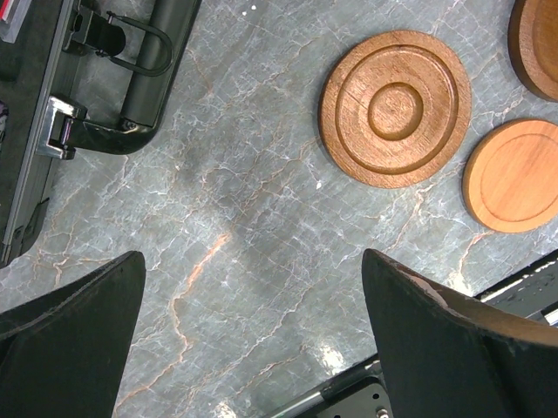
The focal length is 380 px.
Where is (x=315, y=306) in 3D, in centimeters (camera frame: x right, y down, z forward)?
(3.0, 8.3, 32.0)

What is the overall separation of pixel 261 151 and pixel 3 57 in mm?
169

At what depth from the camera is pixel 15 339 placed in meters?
0.066

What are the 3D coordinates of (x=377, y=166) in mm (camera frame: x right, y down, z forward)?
(72, -31, 283)

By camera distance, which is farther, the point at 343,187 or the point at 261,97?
the point at 343,187

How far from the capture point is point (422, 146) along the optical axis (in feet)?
0.930

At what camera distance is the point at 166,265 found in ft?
0.964

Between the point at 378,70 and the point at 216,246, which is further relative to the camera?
the point at 216,246

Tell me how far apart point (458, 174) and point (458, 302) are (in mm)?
234

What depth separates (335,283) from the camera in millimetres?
316

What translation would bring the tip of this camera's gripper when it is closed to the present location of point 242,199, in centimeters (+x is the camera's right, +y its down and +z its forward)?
(-1.7, -2.6, 13.8)

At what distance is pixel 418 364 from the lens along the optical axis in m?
0.099

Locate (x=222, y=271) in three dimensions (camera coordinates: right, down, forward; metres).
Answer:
(-0.046, 0.050, 0.301)

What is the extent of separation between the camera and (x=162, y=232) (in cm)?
28.6

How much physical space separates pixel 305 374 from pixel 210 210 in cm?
17.3

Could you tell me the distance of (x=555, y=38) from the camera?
27.4 cm

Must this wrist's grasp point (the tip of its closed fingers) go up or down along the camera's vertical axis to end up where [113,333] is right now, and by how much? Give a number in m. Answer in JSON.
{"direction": "down", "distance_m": 0.019}

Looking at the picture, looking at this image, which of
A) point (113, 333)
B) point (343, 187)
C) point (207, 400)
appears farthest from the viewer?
point (207, 400)

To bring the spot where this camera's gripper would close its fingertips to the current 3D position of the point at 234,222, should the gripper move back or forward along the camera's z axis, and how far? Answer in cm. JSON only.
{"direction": "forward", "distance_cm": 14.2}

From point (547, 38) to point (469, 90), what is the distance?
63 mm

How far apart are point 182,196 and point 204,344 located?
0.131 metres

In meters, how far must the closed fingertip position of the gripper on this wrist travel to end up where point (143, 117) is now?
0.145

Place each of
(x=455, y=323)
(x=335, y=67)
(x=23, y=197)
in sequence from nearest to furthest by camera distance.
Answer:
1. (x=455, y=323)
2. (x=23, y=197)
3. (x=335, y=67)

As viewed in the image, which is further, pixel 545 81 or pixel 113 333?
pixel 545 81

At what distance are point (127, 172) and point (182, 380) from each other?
0.614 ft

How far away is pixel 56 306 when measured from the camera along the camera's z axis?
0.279ft

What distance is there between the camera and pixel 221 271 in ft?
0.988
